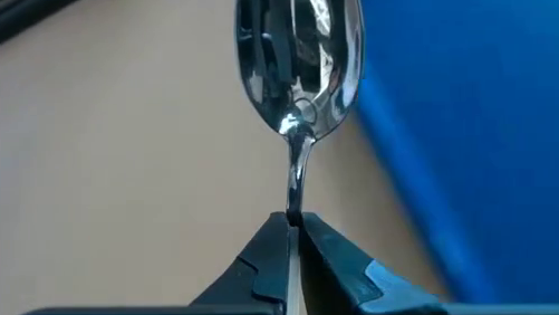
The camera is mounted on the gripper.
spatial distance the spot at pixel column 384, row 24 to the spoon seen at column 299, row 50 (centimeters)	17.7
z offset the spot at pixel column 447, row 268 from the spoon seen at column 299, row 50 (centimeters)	9.1
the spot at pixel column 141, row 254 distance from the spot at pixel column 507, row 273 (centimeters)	22.1
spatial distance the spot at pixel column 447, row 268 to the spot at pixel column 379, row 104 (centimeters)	10.6
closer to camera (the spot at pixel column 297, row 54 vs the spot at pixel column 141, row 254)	spot at pixel column 297, row 54
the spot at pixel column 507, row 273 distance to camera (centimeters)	19.4
